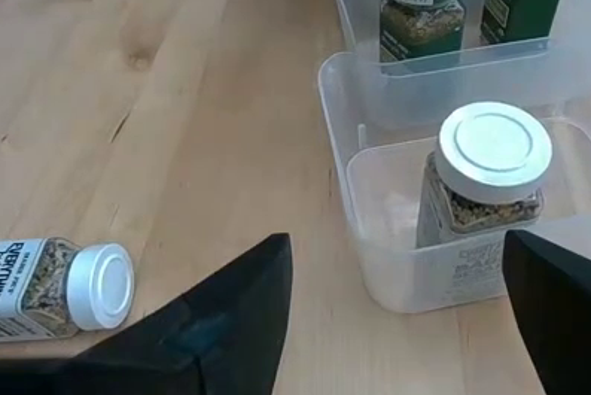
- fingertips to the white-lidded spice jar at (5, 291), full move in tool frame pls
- 18.8 cm to the left / 8.2 cm down / 10.6 cm forward
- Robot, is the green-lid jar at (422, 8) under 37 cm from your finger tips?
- yes
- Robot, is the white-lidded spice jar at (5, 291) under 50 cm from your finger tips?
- yes
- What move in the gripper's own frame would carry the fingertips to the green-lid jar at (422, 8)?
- 2.7 cm to the right / 4.7 cm up / 21.4 cm forward
